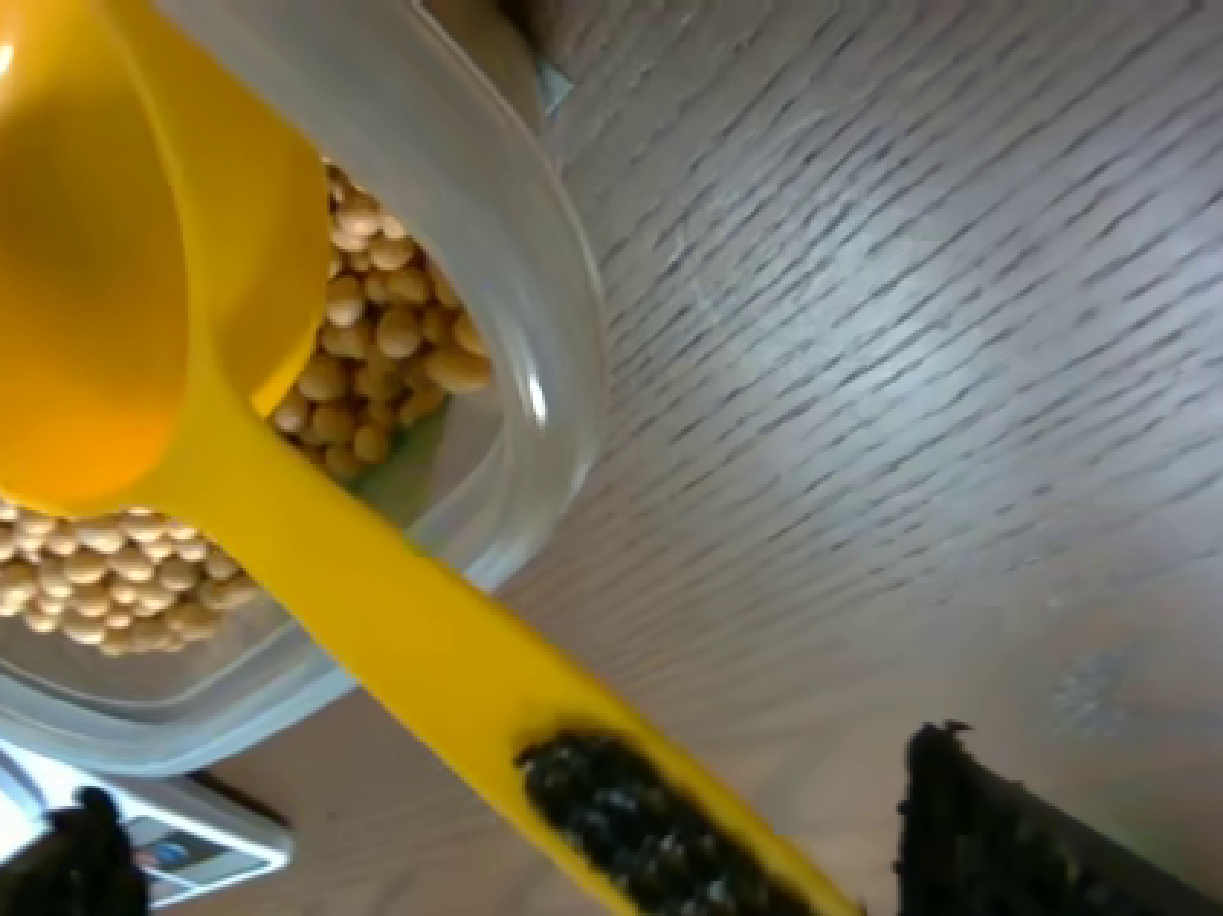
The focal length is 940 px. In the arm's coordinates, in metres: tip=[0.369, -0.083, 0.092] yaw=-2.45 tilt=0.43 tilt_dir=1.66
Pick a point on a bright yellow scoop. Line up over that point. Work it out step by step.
Bright yellow scoop: pixel (65, 262)
Spot straight below the gripper: (638, 312)
Gap right in the picture ≈ -0.068 m
Gap up in the picture ≈ 0.031 m
Picture right, in the arm's axes = (cos(yaw), sin(yaw)) = (cos(-2.45), sin(-2.45)) = (-0.770, -0.638)
Picture up, in the arm's axes = (-sin(yaw), cos(yaw)) = (0.638, -0.770)
Move = gap right × picture right + gap up × picture up = -0.068 × (-0.770, -0.638) + 0.031 × (0.638, -0.770) = (0.072, 0.020) m
Target = tip + move = (0.369, -0.083) + (0.072, 0.020) = (0.441, -0.063) m
Length of the move = √(0.072² + 0.020²) = 0.075 m
Lined up before the move (within 0.02 m)? 0.075 ≥ 0.02, so no
